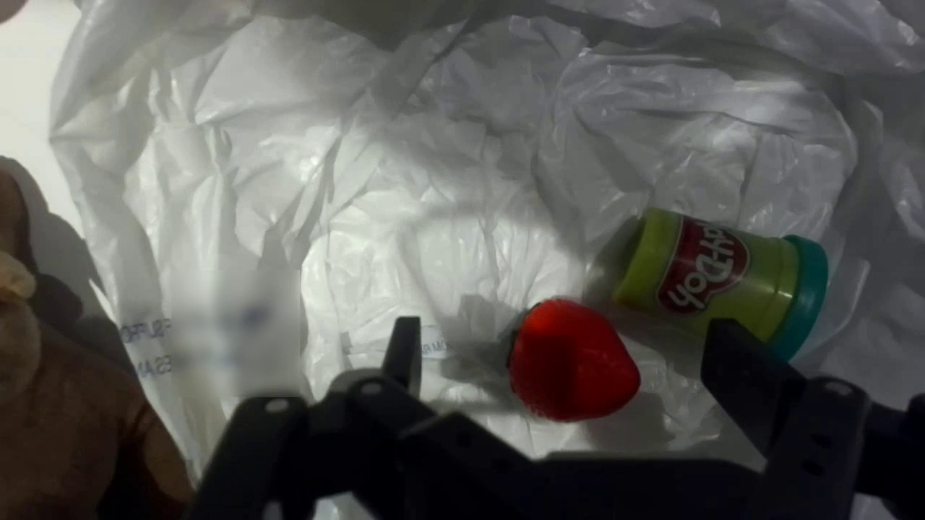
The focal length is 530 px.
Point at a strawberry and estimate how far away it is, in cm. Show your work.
Pixel: (571, 361)
Edges: (532, 307), (598, 418)
Apparent size = sqrt((598 - 532)^2 + (418 - 307)^2) = 129 px
Actual size ≈ 4.6 cm
Depth = focal length * actual size / apparent size = 530 * 4.6 / 129 = 18.9 cm
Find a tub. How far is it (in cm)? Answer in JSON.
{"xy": [723, 271], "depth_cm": 17.1}
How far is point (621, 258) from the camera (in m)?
0.205
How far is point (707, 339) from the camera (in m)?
0.158
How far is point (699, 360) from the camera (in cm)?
21.1
